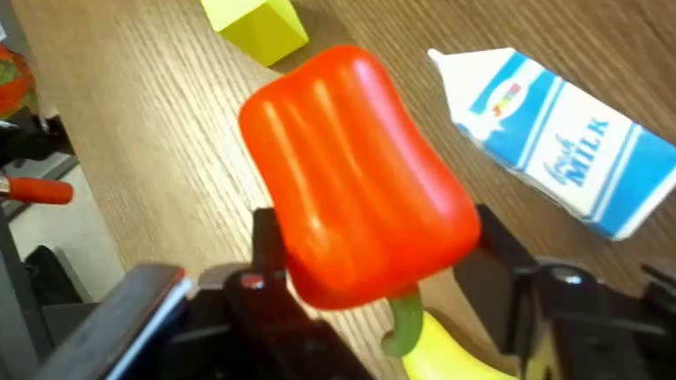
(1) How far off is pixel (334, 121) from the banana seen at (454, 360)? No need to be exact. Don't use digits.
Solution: one hundred seventy-one millimetres
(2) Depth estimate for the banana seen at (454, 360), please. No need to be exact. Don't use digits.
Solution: two hundred eighty-four millimetres
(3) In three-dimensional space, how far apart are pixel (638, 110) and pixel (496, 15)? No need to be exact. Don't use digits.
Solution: seventy-eight millimetres
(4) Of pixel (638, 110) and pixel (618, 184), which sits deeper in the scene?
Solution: pixel (638, 110)
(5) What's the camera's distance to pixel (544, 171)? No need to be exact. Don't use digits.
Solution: two hundred sixty-two millimetres
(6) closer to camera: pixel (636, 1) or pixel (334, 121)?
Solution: pixel (334, 121)
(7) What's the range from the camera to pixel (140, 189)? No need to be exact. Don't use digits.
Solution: three hundred sixty-seven millimetres
